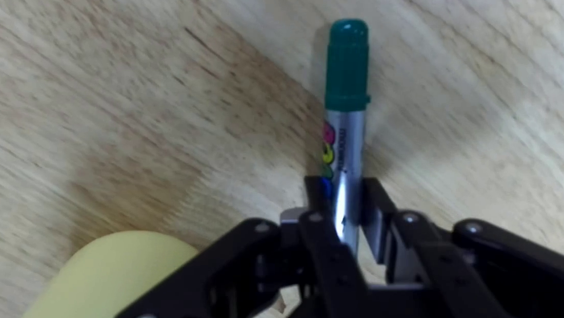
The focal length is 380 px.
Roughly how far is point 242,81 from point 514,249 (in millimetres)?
114

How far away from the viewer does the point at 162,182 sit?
176mm

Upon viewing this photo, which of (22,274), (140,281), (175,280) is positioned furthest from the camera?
(22,274)

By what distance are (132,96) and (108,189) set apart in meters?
0.048

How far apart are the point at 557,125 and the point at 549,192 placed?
34mm

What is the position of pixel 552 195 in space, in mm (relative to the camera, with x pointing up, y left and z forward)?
(-18, -131, 185)

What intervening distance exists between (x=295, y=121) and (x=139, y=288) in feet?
0.304

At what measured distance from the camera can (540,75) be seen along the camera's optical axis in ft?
0.533

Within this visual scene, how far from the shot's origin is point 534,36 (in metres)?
0.156

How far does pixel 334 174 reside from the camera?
159mm

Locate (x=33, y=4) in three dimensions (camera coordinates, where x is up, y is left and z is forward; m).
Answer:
(0.060, 0.097, 0.145)

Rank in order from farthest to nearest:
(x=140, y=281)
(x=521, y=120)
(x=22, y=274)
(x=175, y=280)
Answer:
1. (x=22, y=274)
2. (x=521, y=120)
3. (x=140, y=281)
4. (x=175, y=280)

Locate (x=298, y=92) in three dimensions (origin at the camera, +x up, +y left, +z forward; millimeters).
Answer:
(29, -7, 162)

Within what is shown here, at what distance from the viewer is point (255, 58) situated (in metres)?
0.156

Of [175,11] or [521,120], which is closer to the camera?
[175,11]

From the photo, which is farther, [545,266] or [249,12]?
[249,12]

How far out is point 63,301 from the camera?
0.134 meters

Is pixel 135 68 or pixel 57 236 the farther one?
pixel 57 236

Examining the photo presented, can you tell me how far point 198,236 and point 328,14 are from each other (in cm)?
12.0

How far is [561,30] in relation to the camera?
6.13 inches

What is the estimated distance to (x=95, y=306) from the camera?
5.09 inches

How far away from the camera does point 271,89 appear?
16.1cm

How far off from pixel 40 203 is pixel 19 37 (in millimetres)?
77
